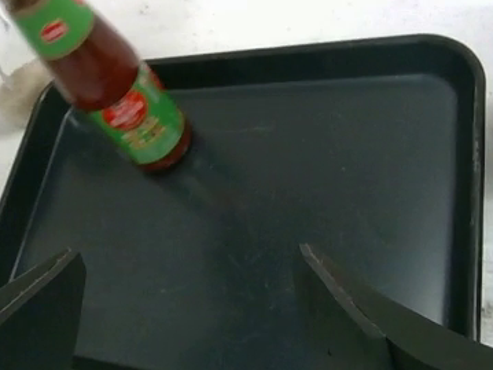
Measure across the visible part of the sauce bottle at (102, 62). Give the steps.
True span ≈ 5.0 cm
Opposite edges: (66, 98), (125, 40)
Apparent span = sqrt((125 - 66)^2 + (98 - 40)^2) = 83 px
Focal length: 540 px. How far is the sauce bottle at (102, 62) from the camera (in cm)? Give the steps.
Distance = focal length * true span / apparent span = 540 * 5.0 / 83 = 32.5 cm
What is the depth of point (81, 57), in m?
0.304
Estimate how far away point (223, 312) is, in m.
0.336
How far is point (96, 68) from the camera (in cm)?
31.3
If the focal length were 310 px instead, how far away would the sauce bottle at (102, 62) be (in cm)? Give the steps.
Distance = focal length * true span / apparent span = 310 * 5.0 / 83 = 18.7 cm
